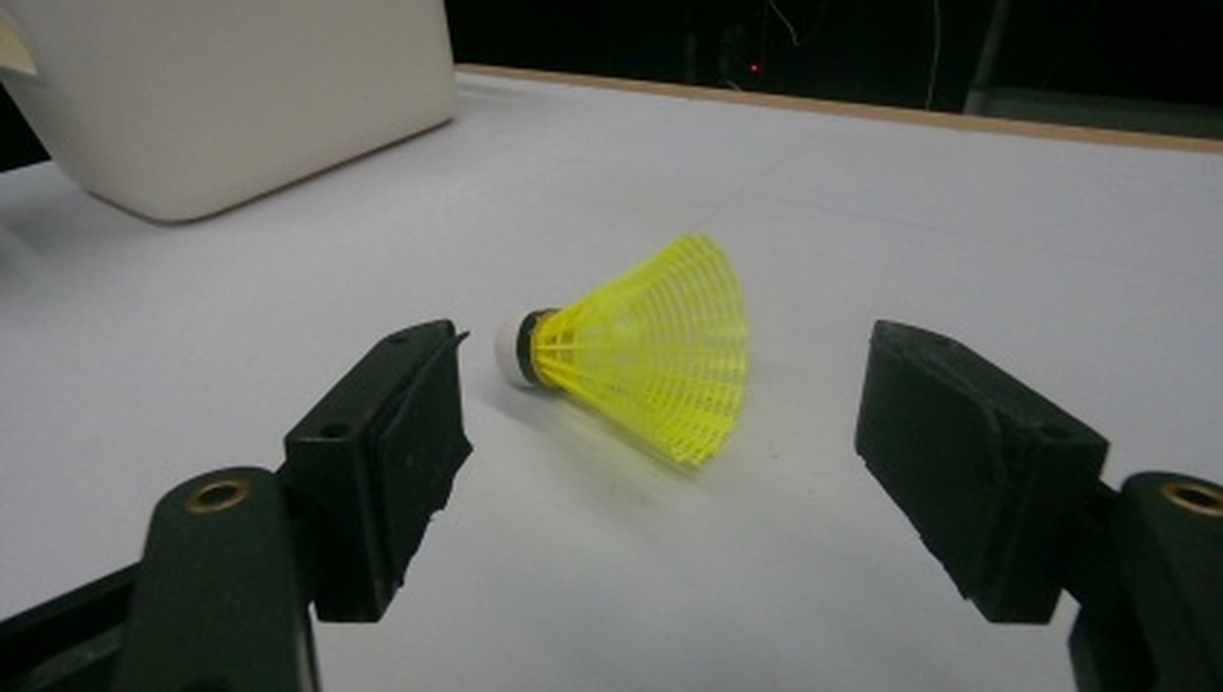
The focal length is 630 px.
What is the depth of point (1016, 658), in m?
0.13
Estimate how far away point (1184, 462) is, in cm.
17.2
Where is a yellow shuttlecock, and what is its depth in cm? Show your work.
Pixel: (638, 350)
Edge pixels: (601, 286), (688, 461)
Size in the image = √((688 - 601)² + (461 - 286)²) = 195 px
True size ≈ 5.8 cm
Distance from the camera = focal length × true size / size in the image = 630 × 5.8 / 195 = 18.7 cm
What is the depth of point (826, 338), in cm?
23.0
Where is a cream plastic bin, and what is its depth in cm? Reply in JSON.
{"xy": [191, 99], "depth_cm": 33.0}
